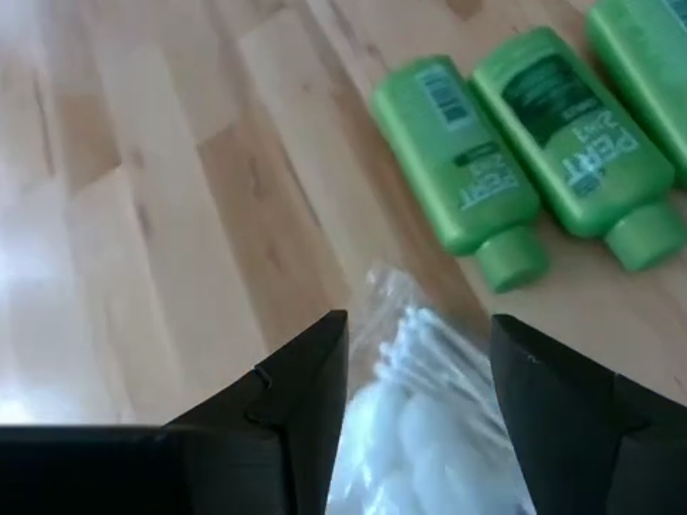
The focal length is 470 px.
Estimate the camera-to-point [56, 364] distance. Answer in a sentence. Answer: Relative to the camera, point [56, 364] sits at a depth of 24.0 cm.
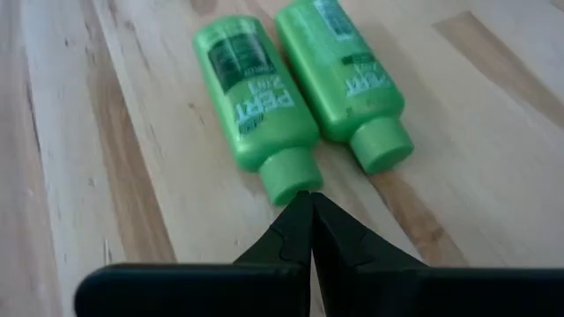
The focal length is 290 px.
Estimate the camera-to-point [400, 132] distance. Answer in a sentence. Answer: Relative to the camera, point [400, 132] sits at a depth of 11.3 cm.
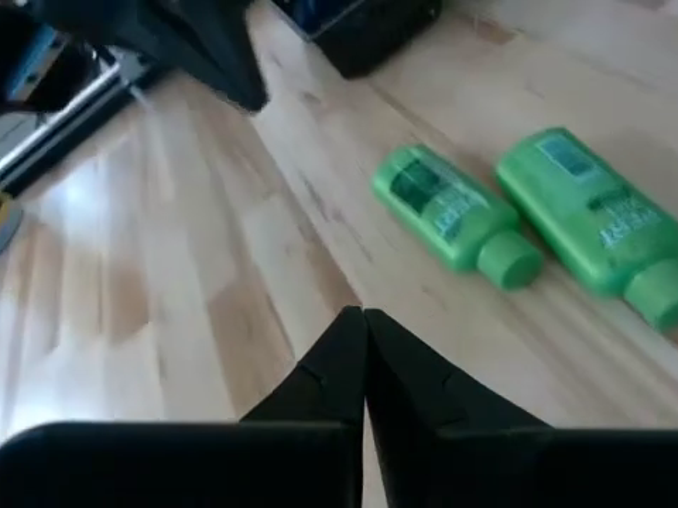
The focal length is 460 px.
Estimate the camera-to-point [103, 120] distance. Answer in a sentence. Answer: Relative to the camera, point [103, 120] sits at a depth of 57.7 cm.
